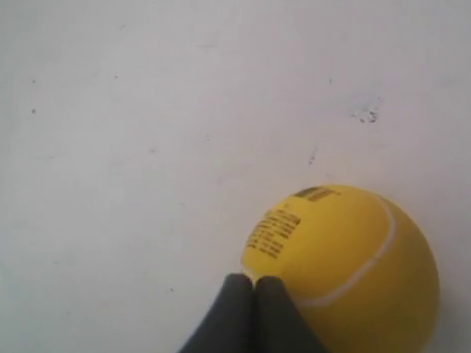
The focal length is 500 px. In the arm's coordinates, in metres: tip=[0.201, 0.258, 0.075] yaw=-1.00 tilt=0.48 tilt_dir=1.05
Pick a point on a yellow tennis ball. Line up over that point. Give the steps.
Yellow tennis ball: at (352, 261)
Going straight down, the gripper lands at: (290, 280)
Offset right in the picture ≈ 0.023 m
Offset up in the picture ≈ 0.012 m
Picture right, in the arm's axes = (cos(yaw), sin(yaw)) = (cos(-1.00), sin(-1.00)) = (0.540, -0.841)
Picture up, in the arm's axes = (-sin(yaw), cos(yaw)) = (0.841, 0.540)
Move = offset right × picture right + offset up × picture up = 0.023 × (0.540, -0.841) + 0.012 × (0.841, 0.540) = (0.023, -0.013) m
New position = tip + move = (0.201, 0.258) + (0.023, -0.013) = (0.224, 0.245) m
Distance to move = √(0.023² + (-0.013)²) = 0.026 m
Lined up to begin with (within 0.02 m)? 0.026 ≥ 0.02, so no
